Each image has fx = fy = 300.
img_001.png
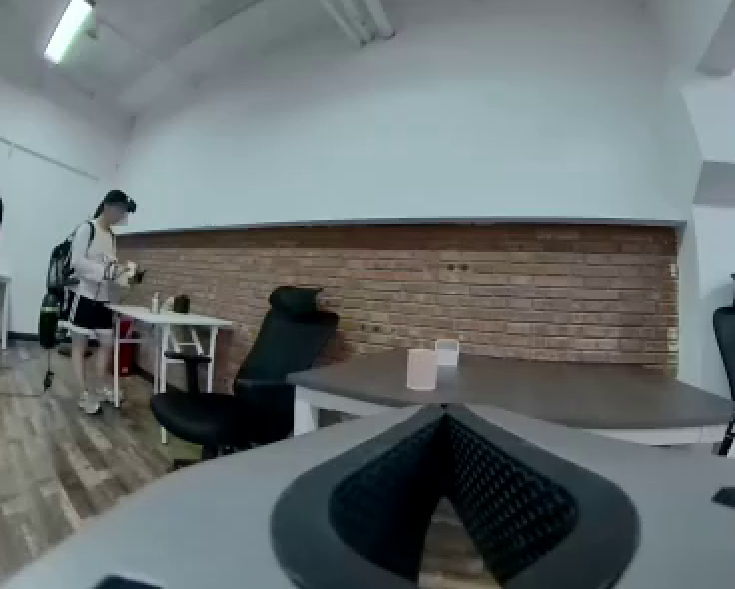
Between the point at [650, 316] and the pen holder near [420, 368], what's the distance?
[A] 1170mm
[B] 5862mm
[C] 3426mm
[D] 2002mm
A
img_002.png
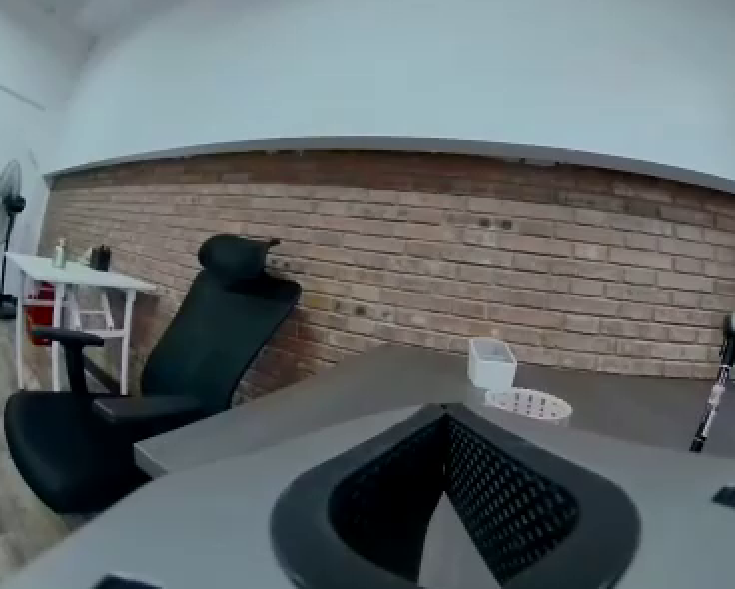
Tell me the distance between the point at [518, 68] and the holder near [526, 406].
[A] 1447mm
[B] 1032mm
B
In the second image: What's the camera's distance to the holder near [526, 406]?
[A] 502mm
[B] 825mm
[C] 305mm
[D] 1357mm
C
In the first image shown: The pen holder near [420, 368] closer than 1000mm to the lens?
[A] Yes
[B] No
A
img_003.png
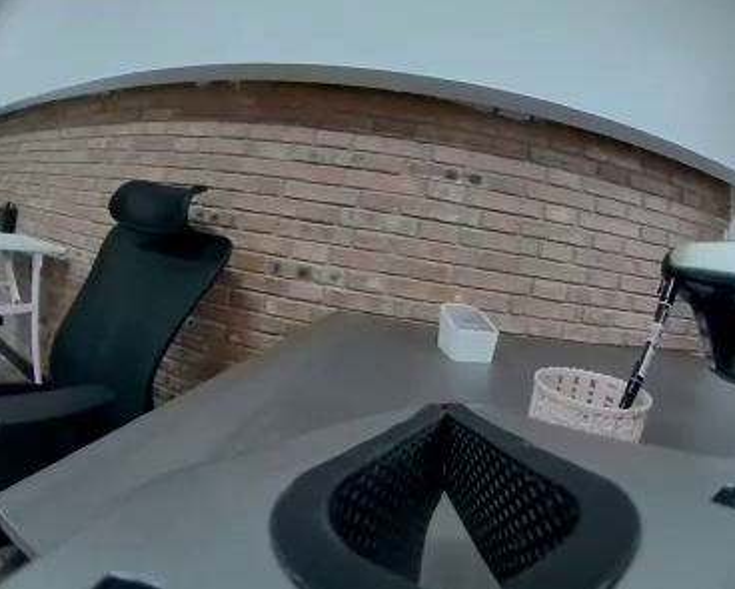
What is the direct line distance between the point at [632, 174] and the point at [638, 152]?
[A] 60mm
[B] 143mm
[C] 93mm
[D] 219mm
C
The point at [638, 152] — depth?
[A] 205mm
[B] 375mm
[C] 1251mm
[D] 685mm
D
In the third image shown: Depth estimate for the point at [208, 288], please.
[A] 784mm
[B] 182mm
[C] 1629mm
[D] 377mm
A
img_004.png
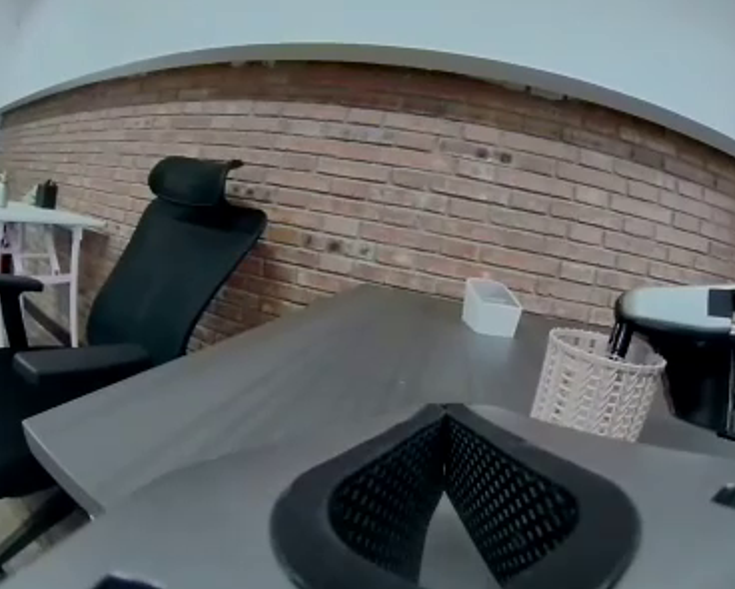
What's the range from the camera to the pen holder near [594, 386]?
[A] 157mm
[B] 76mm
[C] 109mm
A
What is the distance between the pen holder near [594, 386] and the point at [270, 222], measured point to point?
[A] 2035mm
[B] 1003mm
B
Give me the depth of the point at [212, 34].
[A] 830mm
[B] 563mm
A
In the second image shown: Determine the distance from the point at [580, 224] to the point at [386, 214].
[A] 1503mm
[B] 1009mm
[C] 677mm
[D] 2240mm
C
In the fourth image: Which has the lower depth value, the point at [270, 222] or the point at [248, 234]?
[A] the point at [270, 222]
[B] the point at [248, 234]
B
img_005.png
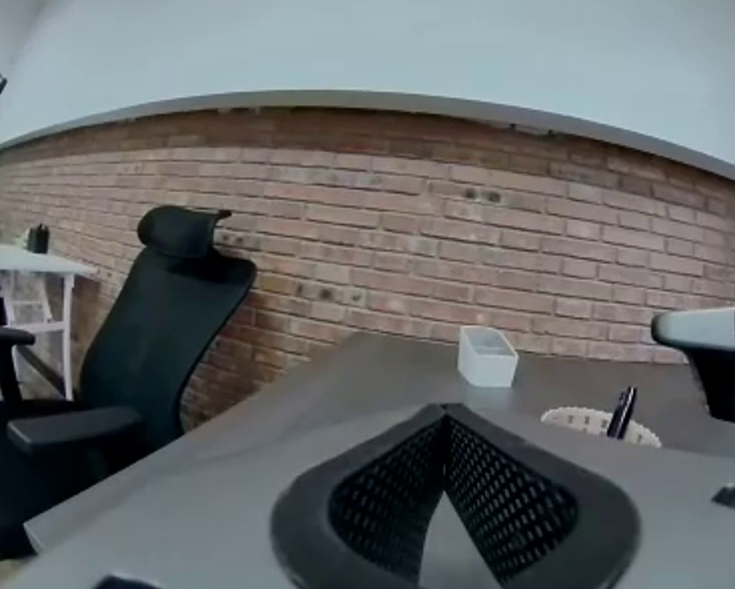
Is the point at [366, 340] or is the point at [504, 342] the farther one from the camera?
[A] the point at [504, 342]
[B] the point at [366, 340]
B
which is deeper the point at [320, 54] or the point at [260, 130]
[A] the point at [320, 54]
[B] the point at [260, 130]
B
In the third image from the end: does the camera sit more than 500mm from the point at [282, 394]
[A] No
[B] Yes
A
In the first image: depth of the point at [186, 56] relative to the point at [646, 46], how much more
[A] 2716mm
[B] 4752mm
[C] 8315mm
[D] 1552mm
D
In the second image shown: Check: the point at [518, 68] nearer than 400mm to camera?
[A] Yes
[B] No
B
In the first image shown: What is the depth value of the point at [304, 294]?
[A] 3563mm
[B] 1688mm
B
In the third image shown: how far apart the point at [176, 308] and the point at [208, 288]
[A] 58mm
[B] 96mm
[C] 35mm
B
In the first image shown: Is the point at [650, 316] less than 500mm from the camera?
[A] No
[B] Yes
A
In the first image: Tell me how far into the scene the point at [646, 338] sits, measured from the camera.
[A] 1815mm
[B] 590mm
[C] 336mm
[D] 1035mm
D
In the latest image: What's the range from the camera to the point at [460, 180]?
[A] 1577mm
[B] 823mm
B
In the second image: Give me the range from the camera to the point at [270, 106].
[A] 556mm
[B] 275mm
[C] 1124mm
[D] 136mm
C
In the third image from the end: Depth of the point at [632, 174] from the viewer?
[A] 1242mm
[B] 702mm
B
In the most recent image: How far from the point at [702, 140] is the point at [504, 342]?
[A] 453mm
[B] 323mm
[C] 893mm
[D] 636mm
C
